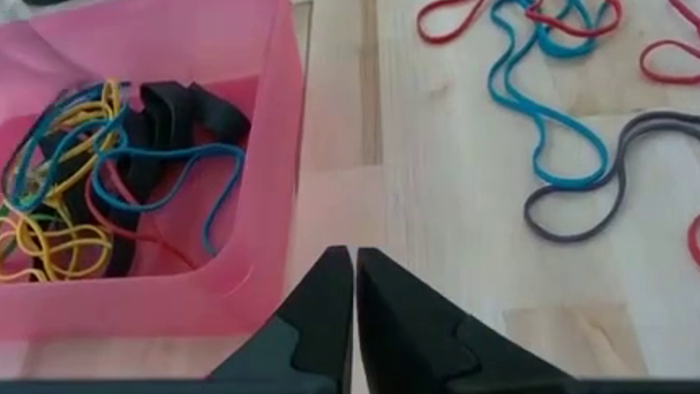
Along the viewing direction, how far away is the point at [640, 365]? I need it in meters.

0.188 m.

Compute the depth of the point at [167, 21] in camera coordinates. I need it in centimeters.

29.6 cm from the camera.

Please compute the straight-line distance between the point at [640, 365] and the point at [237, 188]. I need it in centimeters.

It's about 18.8 cm.

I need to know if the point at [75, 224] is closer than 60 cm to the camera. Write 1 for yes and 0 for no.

1

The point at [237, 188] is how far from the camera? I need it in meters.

Close to 0.270 m.

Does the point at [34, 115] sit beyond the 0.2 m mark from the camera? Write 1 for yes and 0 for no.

1

